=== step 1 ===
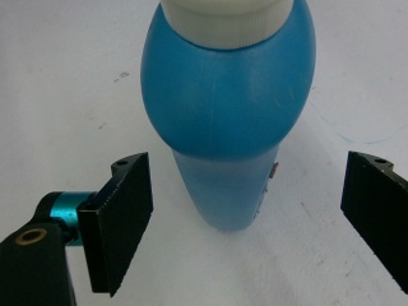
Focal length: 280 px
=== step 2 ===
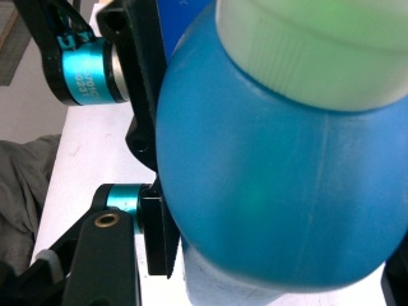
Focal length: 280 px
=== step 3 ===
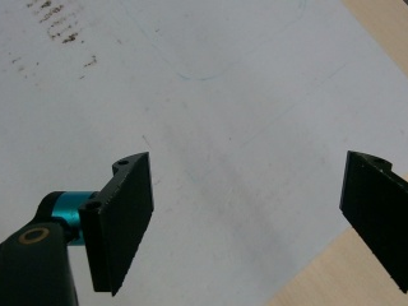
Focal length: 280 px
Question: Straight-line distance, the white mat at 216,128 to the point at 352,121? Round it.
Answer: about 14 centimeters

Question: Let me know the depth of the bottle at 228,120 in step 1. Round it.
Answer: about 7 centimeters

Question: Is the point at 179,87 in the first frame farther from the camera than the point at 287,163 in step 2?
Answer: yes

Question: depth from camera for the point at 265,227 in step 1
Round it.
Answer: about 21 centimeters

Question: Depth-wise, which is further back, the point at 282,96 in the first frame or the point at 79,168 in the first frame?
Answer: the point at 79,168 in the first frame

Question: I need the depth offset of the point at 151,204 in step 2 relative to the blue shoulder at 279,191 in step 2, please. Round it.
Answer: about 3 centimeters

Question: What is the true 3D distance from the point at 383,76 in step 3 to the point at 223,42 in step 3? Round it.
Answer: about 18 centimeters

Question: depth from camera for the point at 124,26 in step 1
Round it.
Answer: about 31 centimeters

